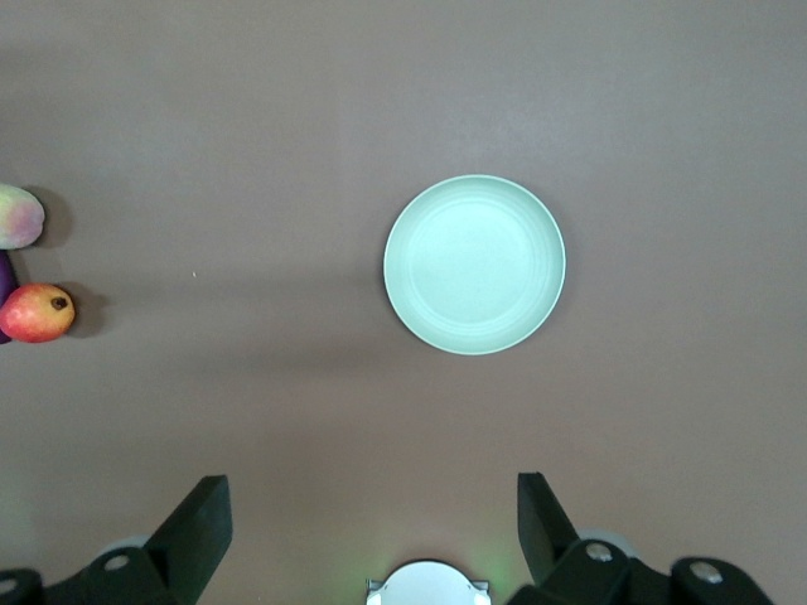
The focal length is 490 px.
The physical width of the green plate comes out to 227mm.
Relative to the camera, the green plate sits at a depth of 621mm.
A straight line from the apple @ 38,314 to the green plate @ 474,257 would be 552mm long.
